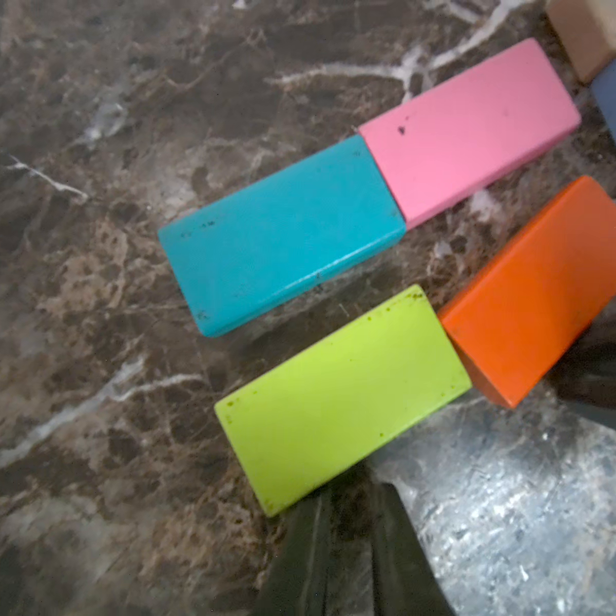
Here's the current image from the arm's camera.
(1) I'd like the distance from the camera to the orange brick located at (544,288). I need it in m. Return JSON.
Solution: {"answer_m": 0.095}
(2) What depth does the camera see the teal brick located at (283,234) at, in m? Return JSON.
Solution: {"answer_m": 0.091}
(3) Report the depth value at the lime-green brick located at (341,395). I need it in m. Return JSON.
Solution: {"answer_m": 0.089}
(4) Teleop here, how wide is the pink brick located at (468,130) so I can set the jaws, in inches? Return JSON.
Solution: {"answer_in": 1.2}
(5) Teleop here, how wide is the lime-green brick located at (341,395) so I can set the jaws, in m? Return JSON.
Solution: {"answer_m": 0.030}
